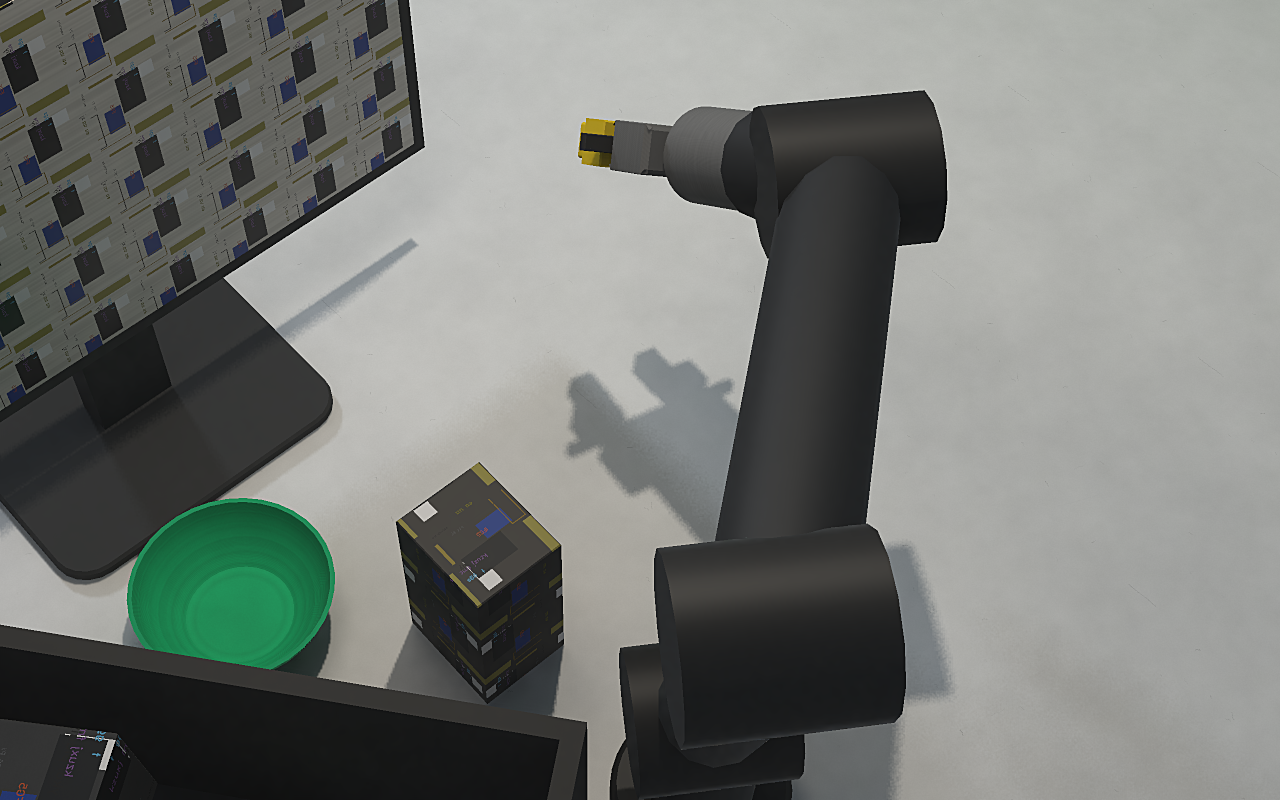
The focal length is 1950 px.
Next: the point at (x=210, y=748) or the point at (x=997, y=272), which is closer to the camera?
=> The point at (x=210, y=748)
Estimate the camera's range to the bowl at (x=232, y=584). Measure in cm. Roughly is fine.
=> About 127 cm
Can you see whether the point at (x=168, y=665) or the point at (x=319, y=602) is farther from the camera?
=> The point at (x=319, y=602)
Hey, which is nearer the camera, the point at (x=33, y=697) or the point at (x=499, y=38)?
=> The point at (x=33, y=697)
